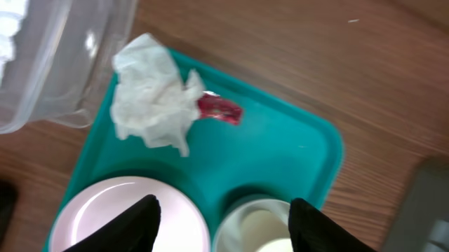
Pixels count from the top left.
If x were measured leftward from the right edge, which of the smaller plate at 109,196 and the image centre would have the higher x, the object or the centre? Answer: The object.
If the photo were rotated 360 degrees, which side would the smaller plate at 109,196 end up on, left or right? Answer: Left.
